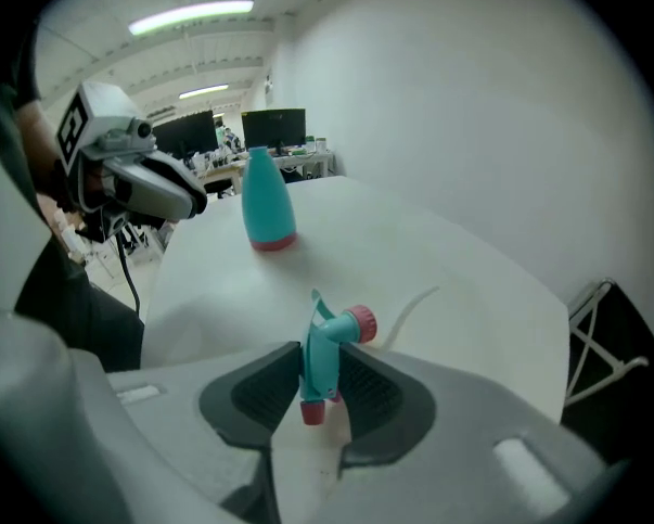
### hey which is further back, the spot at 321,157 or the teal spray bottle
the spot at 321,157

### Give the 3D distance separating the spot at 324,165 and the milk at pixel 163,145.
I can't tell, because I don't see any milk.

